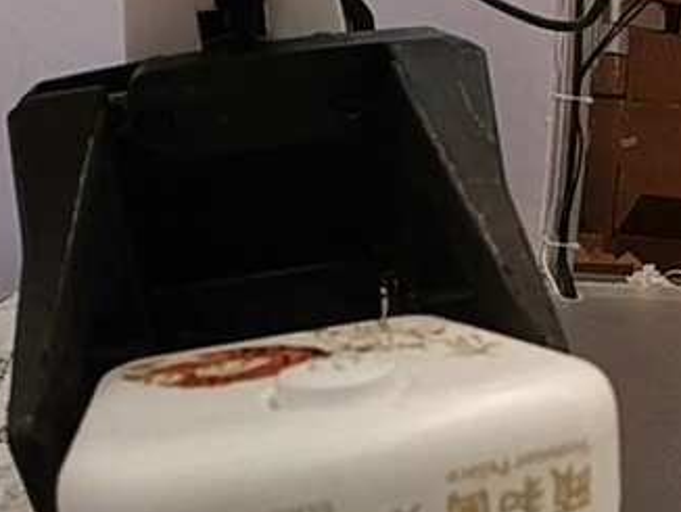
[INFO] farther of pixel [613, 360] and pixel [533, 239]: Pixel [533, 239]
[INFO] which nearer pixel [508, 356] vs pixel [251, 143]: Pixel [508, 356]
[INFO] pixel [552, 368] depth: 2.6in
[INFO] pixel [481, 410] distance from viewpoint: 2.4in
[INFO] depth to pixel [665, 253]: 75.9in
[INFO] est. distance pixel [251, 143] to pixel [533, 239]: 25.9in
